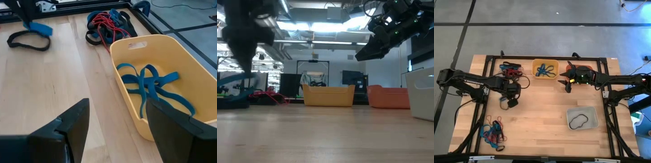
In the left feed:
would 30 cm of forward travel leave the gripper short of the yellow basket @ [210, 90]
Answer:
nope
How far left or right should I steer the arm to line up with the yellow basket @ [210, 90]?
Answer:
right: 17.1 cm
